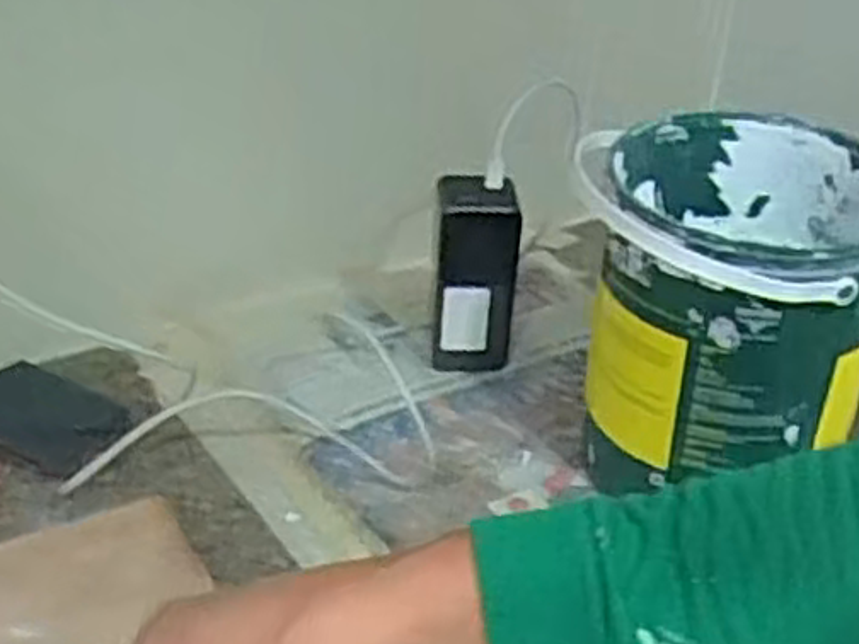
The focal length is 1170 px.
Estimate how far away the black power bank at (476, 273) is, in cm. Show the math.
Edges: (480, 175), (473, 372)
Actual size ≈ 13.5 cm
Apparent size = √((480 - 473)² + (372 - 175)²) = 197 px
Depth = focal length · actual size / apparent size = 1170 · 13.5 / 197 = 80.2 cm
